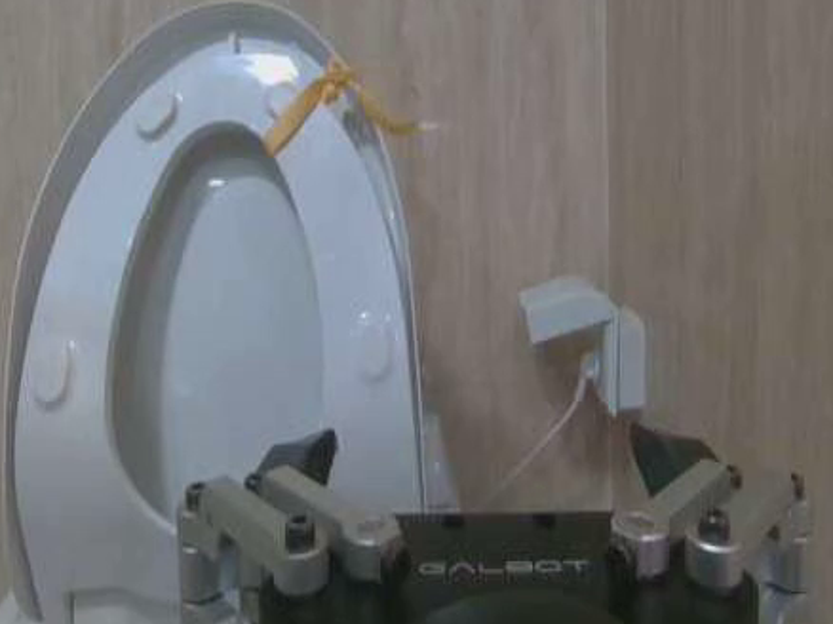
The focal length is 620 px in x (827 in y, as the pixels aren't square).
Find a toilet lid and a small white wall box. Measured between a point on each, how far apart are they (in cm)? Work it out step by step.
Toilet lid: at (213, 311), depth ≈ 62.6 cm
Small white wall box: at (560, 307), depth ≈ 81.8 cm
Difference in the image plane ≈ 38.1 cm
Depth difference = 81.8 - 62.6 = 19.2 cm
Distance = √(difference in the image plane² + depth difference²) = √(38.1² + 19.2²) = 42.7 cm
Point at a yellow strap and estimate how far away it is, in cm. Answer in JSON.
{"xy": [339, 78], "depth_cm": 60.6}
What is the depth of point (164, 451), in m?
0.61
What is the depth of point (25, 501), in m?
0.56
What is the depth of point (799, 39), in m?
0.47
